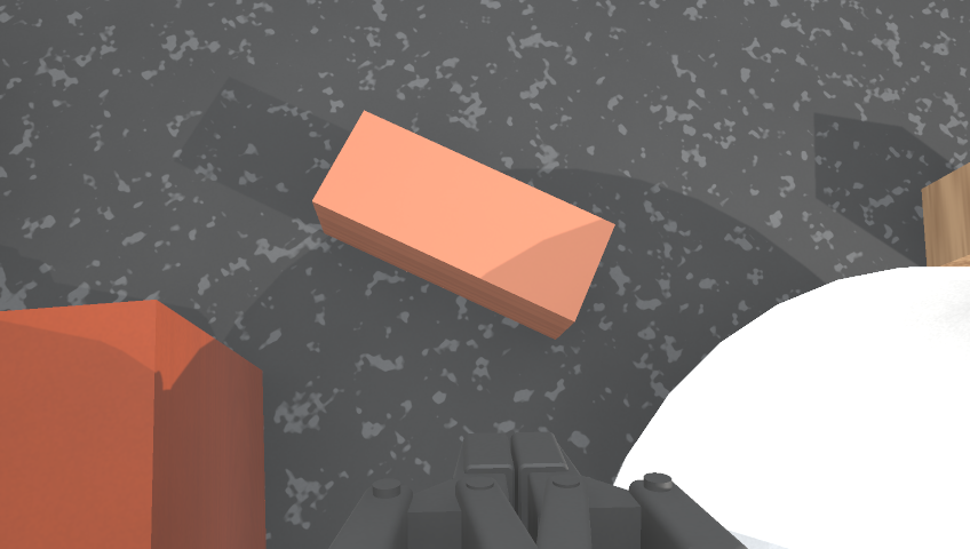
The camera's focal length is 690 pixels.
### How close are the fingertips to the block at (127, 432), distance-wise (cm)?
7.4 cm

### In the wrist view, how should the gripper be shifted to sit in line with the block at (461, 225) (cm)?
left by 1.0 cm and up by 5.5 cm

### Distance between end-effector fingertips and point (506, 2) (cm)?
16.2 cm

### How far is point (802, 1) laterally from where the fingertips are (cm)?
right by 11.1 cm

### Operator question: how far should I jog the arm left/right and up/down to center on point (489, 374) (cm)?
left by 0.2 cm and up by 1.2 cm

### Using the camera on my hand, how far up or down is point (802, 1) from where I point (cm)?
up by 13.2 cm

